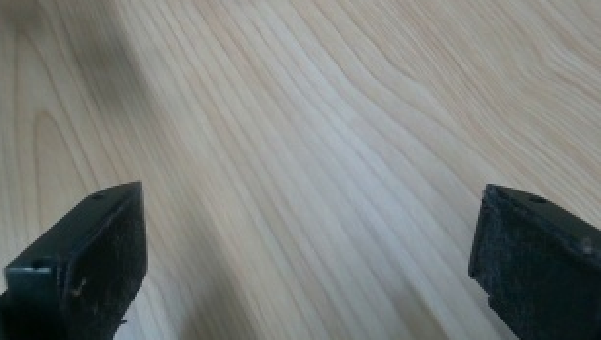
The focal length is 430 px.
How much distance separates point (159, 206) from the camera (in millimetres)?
132

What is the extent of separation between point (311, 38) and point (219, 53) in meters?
0.04

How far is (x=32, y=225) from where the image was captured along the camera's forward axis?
0.13 meters

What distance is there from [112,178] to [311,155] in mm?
67

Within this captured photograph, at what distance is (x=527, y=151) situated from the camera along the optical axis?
15.0cm

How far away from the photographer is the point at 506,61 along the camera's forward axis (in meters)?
0.17

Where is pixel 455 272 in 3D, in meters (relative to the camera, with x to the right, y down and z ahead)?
(0.045, 0.030, 0.125)

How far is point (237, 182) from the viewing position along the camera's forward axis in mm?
138

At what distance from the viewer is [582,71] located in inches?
6.72

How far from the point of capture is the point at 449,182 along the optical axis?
0.14 metres

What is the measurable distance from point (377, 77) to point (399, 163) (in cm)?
3.9

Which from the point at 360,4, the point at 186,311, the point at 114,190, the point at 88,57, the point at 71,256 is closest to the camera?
the point at 71,256

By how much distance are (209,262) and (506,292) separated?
77 millimetres

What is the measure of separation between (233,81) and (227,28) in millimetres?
30

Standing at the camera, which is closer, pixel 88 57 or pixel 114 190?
pixel 114 190

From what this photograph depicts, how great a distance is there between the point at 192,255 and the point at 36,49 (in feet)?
0.37

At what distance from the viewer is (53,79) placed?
0.520 feet

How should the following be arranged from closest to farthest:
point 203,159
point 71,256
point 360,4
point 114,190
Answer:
point 71,256
point 114,190
point 203,159
point 360,4

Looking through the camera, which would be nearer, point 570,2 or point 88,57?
point 88,57

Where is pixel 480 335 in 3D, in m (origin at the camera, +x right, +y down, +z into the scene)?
(0.048, 0.045, 0.116)

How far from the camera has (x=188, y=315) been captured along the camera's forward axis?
11.4 centimetres

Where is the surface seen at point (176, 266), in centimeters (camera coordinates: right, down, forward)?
(-3.7, 2.9, 12.2)

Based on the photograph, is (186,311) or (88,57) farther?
(88,57)
